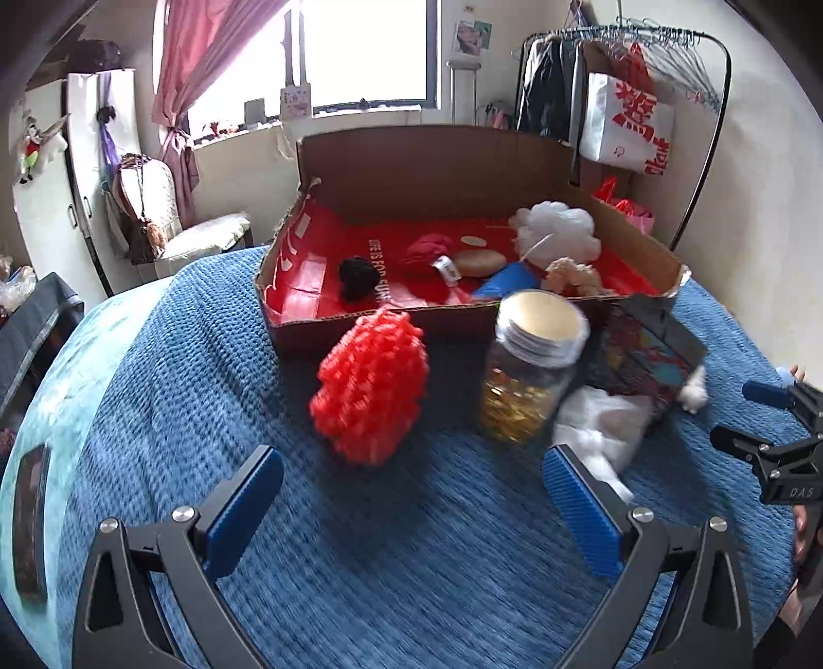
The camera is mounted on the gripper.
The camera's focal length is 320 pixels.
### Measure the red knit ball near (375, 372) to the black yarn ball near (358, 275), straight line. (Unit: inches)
5.0 in

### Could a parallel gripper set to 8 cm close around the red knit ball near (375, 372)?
yes

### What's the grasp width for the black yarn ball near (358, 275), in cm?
3.1 cm

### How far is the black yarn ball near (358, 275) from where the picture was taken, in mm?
239 mm

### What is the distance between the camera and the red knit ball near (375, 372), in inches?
5.4 in

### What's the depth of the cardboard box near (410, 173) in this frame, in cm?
33.7 cm

